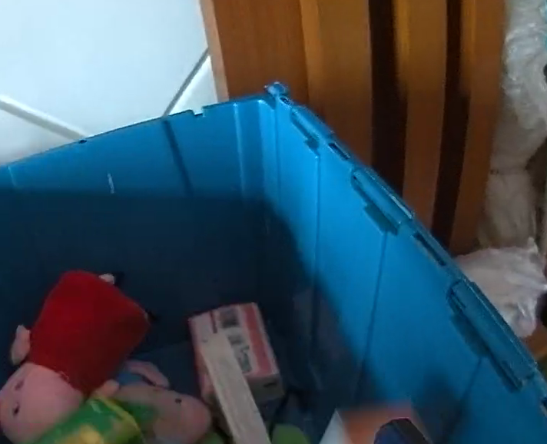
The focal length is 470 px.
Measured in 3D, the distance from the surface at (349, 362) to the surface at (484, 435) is 18.4 centimetres.
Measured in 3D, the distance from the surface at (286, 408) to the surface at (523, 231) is 71.8 centimetres.
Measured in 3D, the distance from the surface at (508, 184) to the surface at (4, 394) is 96.1 centimetres.
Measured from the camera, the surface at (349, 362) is 38.5 centimetres away.
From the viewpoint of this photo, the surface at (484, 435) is 20.7 centimetres away.
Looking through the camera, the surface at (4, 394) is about 38.2 centimetres away.
